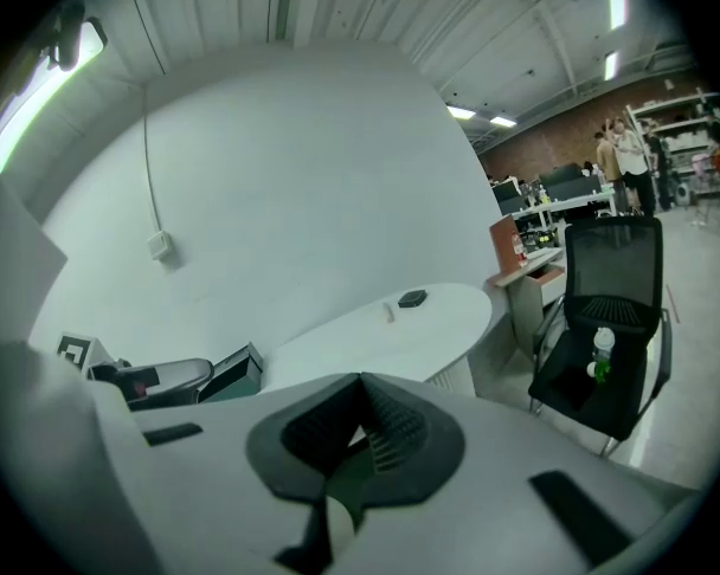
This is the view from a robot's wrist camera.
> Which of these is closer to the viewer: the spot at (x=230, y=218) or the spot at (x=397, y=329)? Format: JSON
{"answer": "spot at (x=397, y=329)"}
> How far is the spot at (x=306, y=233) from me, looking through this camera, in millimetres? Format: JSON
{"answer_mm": 671}
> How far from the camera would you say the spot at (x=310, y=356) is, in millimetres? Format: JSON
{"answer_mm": 463}
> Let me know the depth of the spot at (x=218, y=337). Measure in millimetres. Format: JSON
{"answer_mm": 570}
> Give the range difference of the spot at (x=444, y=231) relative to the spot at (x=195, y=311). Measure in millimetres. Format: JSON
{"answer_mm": 364}
